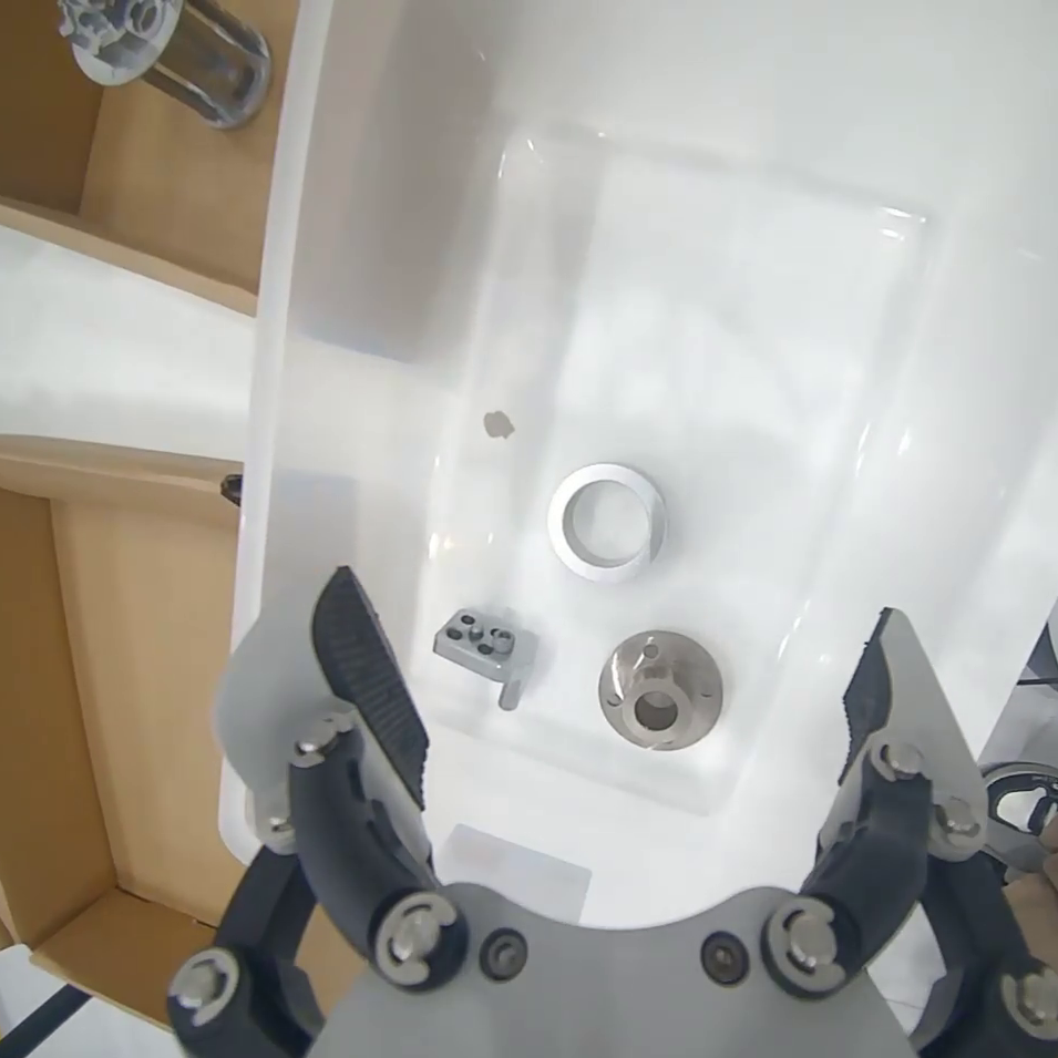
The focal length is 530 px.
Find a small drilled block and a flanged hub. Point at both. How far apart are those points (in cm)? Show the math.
Small drilled block: pixel (485, 647), depth ≈ 23.6 cm
Flanged hub: pixel (659, 691), depth ≈ 22.7 cm
Difference across the image ≈ 7.8 cm
Depth difference = 23.6 - 22.7 = 0.9 cm
Straight-line distance = √(difference across the image² + depth difference²) = √(7.8² + 0.9²) = 7.9 cm
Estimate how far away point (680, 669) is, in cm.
23.3
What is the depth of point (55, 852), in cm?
32.6
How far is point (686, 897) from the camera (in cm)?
27.5
